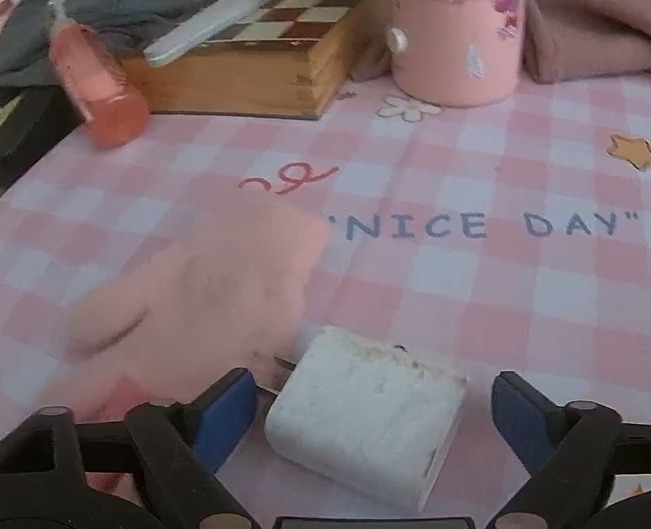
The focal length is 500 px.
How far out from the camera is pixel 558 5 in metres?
0.307

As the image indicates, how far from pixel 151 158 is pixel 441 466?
9.40 inches

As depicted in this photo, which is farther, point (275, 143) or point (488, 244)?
point (275, 143)

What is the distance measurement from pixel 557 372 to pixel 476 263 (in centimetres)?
5.9

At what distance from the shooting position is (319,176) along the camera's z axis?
0.836 feet

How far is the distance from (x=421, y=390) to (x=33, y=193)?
277 mm

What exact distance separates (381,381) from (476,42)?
20.8 cm

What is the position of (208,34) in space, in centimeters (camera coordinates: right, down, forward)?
(-7.8, -14.8, 29.6)

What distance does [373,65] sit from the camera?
322mm

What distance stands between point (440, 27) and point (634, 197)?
0.461 feet

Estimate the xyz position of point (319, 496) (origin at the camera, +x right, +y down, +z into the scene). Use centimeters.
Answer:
(-0.3, 7.2, 14.5)

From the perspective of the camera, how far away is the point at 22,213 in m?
0.274

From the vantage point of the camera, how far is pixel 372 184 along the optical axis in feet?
0.804

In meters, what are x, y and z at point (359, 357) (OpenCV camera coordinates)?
(0.010, 0.027, 0.147)

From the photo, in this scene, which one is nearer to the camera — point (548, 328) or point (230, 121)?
point (548, 328)

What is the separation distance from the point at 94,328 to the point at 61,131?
238mm

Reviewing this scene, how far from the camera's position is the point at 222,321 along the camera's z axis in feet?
0.579

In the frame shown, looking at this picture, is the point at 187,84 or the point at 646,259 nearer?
the point at 646,259

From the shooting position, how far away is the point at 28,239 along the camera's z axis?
254 millimetres

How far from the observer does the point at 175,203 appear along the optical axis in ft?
0.838

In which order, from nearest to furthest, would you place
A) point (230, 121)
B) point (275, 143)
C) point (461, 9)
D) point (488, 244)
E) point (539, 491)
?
1. point (539, 491)
2. point (488, 244)
3. point (461, 9)
4. point (275, 143)
5. point (230, 121)

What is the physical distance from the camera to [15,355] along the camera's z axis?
0.198 m

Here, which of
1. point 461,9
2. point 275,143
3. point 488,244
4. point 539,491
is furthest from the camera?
point 275,143
